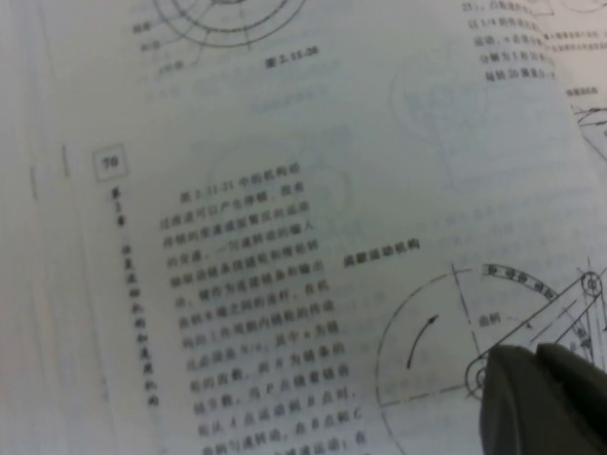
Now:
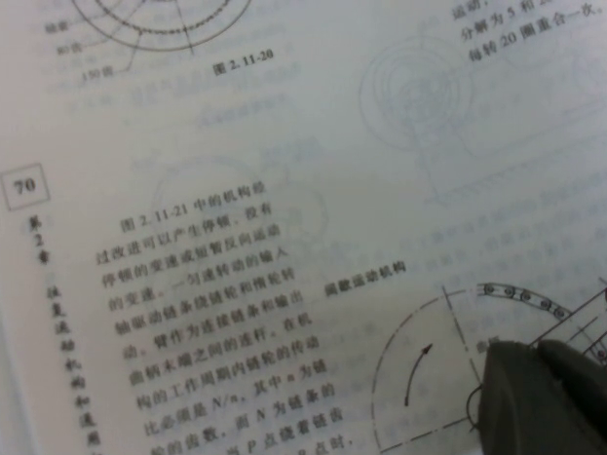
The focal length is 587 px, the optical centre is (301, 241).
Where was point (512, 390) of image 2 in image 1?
on the gripper
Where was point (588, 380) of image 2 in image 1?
on the gripper
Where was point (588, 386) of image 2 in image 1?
on the gripper
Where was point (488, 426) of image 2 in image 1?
on the gripper
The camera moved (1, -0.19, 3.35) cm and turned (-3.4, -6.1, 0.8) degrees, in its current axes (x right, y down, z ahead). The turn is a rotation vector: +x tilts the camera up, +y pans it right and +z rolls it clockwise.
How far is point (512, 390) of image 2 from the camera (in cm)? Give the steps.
Same point in image 1: it moves with the camera, so can't triangulate
Estimated depth ≈ 9.2 cm
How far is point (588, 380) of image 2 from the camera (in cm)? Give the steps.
Same point in image 1: it moves with the camera, so can't triangulate
Estimated depth ≈ 9.5 cm
